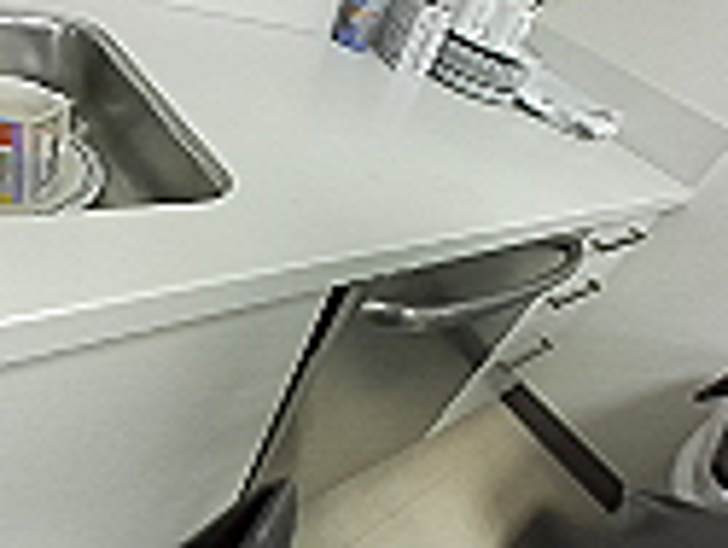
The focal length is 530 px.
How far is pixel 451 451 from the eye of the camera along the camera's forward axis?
1580 mm

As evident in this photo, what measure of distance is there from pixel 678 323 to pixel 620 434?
385 millimetres

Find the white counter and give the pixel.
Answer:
(323,189)

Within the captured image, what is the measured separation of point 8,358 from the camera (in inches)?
13.43

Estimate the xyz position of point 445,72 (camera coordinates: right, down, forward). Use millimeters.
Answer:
(176, -433, 1135)

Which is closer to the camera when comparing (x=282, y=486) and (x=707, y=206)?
(x=282, y=486)

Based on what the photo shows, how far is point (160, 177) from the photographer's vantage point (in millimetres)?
615

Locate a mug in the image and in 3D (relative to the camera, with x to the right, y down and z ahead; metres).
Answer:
(8,137), at (-0.343, -0.132, 0.516)

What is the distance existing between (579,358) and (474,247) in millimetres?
1086

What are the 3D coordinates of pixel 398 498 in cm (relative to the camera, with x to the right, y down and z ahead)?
(9.2, 59.0, 138.8)

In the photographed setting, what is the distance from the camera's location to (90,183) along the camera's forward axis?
0.63m

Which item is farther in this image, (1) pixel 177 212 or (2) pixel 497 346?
(2) pixel 497 346

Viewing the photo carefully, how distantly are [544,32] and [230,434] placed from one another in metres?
1.36

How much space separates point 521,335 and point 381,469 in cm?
53.6

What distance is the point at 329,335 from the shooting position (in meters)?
0.64

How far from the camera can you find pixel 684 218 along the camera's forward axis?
1.32 m

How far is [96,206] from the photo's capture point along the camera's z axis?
2.091ft

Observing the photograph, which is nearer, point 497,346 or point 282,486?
point 282,486

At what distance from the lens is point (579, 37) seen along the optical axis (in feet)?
4.63
